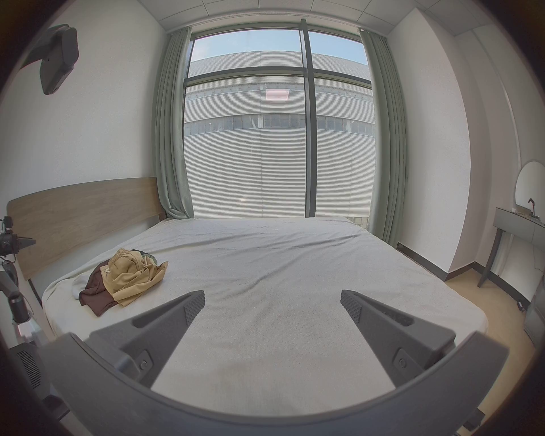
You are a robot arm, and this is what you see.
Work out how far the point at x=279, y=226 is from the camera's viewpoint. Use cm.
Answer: 121.5 centimetres
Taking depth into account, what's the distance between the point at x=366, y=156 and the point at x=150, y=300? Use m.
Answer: 2.019 metres
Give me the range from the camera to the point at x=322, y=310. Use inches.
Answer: 15.4 inches
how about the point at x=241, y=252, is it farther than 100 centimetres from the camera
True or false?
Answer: False
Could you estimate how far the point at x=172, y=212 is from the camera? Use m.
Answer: 1.373 metres
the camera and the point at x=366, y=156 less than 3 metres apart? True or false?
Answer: True
